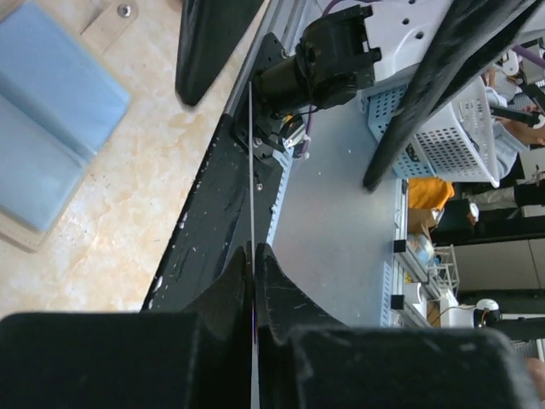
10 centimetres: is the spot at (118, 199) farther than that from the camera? Yes.
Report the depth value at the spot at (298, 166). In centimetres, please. About 52.8 centimetres from the camera.
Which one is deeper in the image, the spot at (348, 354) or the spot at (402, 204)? The spot at (402, 204) is further.
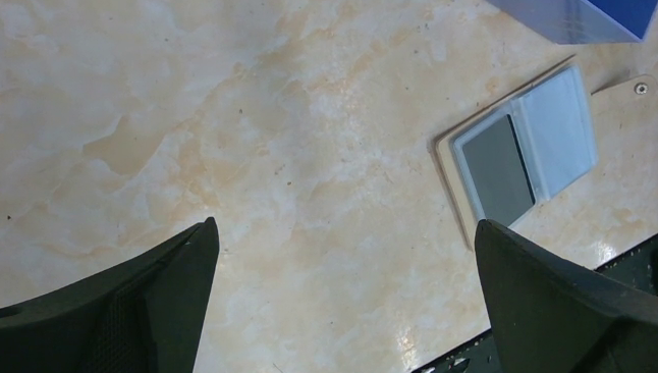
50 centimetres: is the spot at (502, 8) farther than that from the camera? No.
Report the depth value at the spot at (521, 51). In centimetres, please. About 33.8 centimetres from the camera.
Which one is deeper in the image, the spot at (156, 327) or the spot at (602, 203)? The spot at (602, 203) is further.
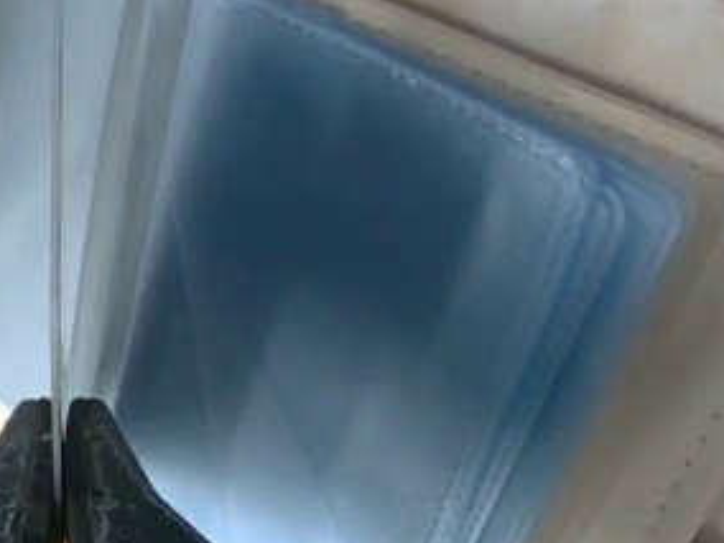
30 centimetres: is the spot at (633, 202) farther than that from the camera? No.
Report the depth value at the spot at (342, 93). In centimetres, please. About 13.5 centimetres from the camera.
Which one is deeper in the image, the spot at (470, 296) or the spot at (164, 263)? The spot at (164, 263) is further.
